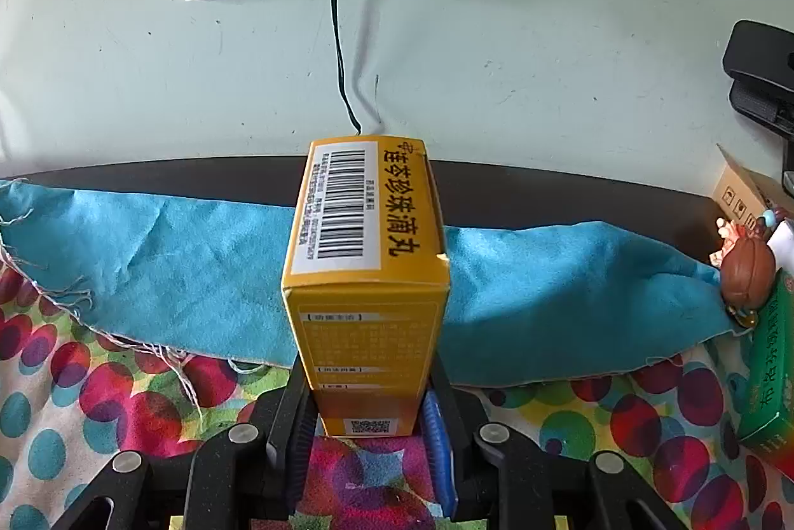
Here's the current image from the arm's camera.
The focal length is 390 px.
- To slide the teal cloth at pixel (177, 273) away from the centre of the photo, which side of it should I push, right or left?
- Right
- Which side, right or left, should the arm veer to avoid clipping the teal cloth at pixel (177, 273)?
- Right
